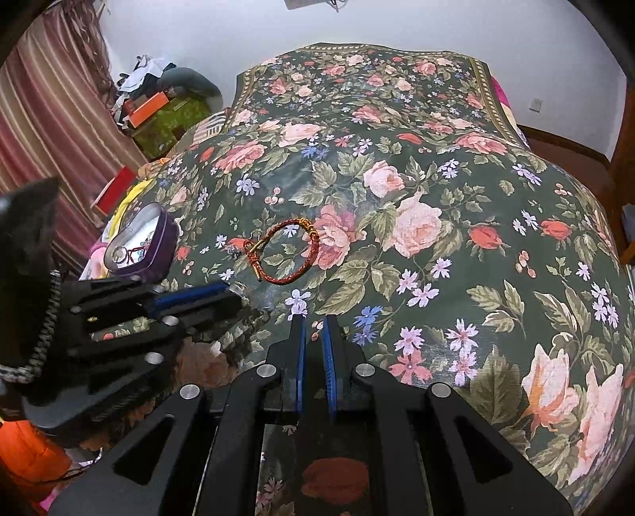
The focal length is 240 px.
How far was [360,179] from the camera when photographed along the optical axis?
19.6 cm

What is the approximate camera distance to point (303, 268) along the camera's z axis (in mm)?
184

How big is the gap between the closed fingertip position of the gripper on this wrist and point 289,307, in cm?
4.7

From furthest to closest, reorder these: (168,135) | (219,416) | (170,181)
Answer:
(168,135) → (170,181) → (219,416)

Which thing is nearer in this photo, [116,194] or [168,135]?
[116,194]

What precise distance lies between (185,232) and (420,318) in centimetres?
25.4

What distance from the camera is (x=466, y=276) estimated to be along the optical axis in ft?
0.324

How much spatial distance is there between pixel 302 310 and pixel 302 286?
20 millimetres

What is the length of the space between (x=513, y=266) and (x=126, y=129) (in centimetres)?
200.1

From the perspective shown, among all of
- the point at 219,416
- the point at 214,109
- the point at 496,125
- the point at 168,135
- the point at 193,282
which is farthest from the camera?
the point at 214,109

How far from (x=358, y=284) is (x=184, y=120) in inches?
68.88

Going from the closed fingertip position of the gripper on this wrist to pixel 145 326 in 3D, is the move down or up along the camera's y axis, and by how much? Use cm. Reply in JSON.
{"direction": "down", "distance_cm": 2.4}

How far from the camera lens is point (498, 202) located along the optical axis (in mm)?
115

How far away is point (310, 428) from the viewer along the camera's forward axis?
0.341ft

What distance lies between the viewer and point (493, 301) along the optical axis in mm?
81

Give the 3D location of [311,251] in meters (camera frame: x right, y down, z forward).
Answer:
(0.002, -0.009, 0.191)

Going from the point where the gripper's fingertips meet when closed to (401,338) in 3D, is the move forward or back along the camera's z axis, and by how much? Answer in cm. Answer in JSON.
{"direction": "back", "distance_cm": 3.3}

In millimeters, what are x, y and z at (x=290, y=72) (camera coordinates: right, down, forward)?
(-52, -540, 540)

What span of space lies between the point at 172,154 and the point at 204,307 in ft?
3.943

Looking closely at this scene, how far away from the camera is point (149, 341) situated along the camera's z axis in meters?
0.095

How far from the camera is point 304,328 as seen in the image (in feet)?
0.357

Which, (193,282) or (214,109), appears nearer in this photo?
(193,282)

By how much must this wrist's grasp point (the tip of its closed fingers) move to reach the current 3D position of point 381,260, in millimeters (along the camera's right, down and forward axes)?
(44, -38, 18)

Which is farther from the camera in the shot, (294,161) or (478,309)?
(294,161)

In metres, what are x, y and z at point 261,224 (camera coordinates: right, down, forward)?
(-0.044, -0.035, 0.222)

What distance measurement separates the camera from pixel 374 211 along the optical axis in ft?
0.616

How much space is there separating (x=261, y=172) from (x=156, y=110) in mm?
1544
